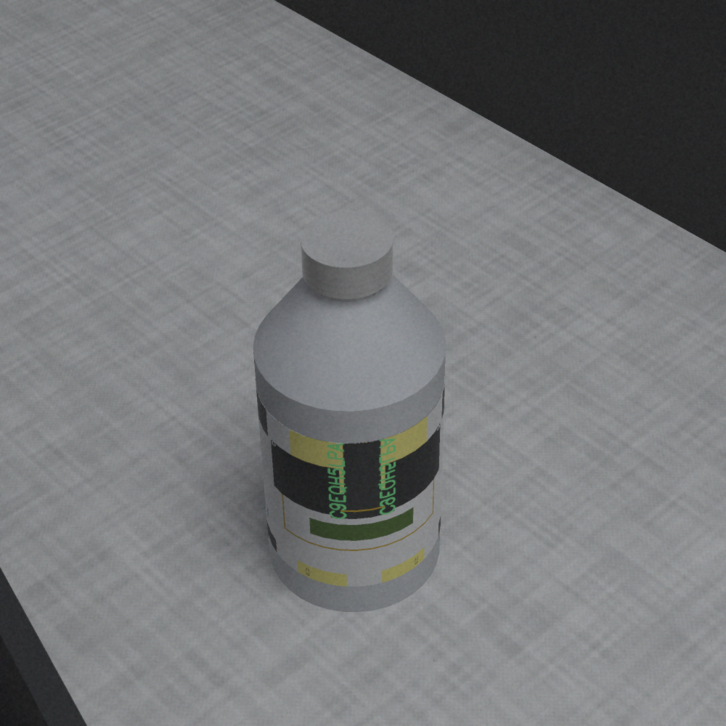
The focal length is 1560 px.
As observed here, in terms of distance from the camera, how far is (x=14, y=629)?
427mm

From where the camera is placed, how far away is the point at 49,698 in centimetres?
41.0

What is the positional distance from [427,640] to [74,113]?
0.392 metres

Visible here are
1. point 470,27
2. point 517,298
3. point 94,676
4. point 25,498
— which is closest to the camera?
point 94,676

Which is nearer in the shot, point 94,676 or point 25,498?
point 94,676

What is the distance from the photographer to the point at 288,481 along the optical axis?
546mm

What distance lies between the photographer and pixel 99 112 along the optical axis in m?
0.831

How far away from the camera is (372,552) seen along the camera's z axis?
1.836 feet

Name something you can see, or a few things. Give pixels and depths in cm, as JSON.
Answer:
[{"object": "bottle", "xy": [351, 422], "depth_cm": 51.5}]

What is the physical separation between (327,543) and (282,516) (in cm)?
1.9

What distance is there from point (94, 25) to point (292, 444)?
17.67 inches

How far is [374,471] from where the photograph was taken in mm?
532

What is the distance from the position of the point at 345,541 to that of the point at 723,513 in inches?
6.30

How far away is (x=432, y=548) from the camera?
0.584 m

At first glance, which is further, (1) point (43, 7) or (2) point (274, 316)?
(1) point (43, 7)

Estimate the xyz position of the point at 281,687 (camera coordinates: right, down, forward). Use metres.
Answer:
(-0.029, 0.116, 0.557)

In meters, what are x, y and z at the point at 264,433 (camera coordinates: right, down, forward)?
(-0.034, 0.025, 0.545)

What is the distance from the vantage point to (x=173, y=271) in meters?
0.732
